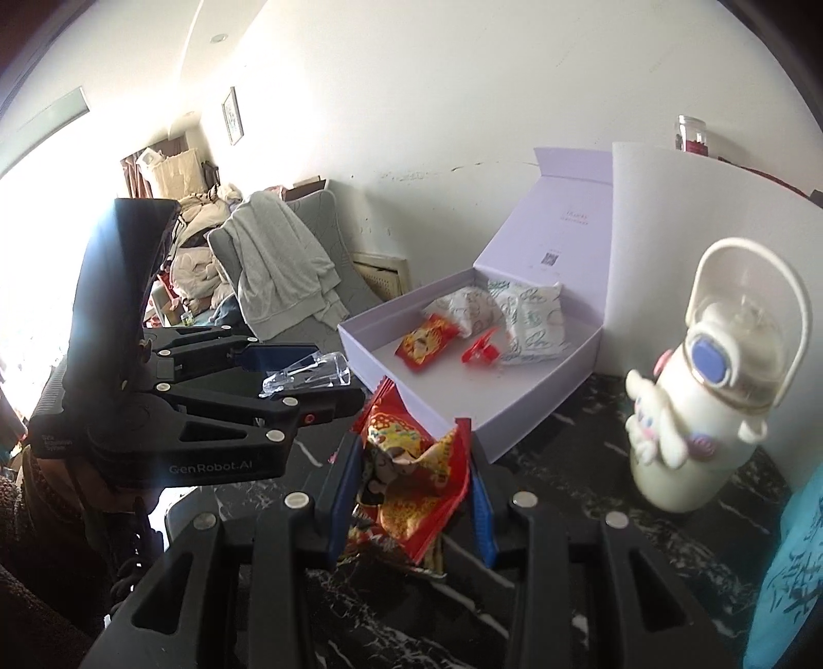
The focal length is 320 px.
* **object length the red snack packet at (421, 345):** 0.070 meters
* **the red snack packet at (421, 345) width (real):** 0.038 meters
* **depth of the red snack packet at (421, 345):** 0.360 meters
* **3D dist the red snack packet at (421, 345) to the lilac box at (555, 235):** 0.237 meters
